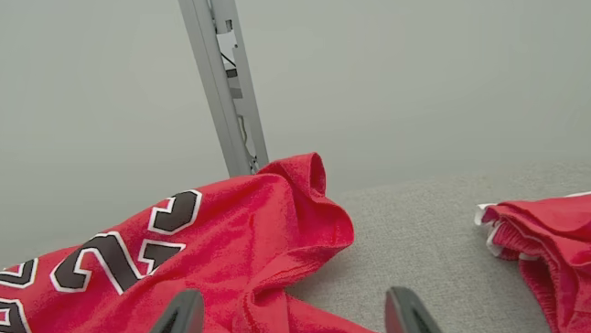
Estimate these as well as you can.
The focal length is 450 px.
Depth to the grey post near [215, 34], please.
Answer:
About 668 mm
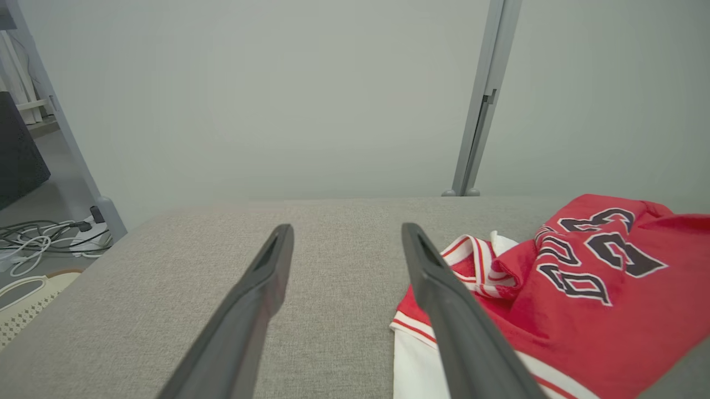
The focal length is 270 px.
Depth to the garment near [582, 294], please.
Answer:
About 214 mm
